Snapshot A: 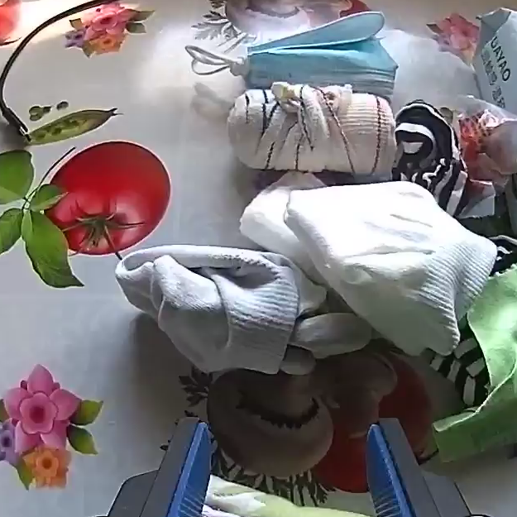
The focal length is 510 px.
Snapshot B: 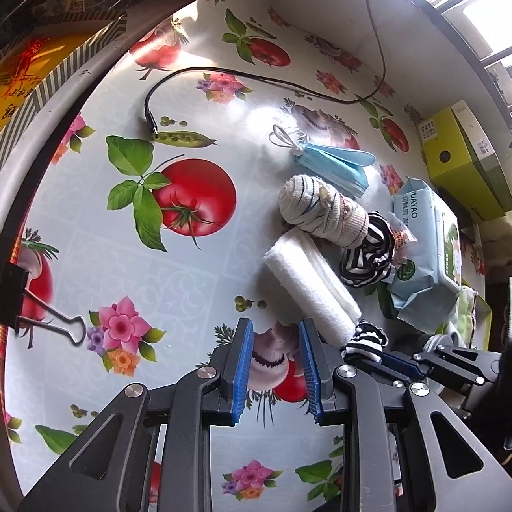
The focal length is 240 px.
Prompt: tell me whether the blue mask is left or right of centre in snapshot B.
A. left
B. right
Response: B

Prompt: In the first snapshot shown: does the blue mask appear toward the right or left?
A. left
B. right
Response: B

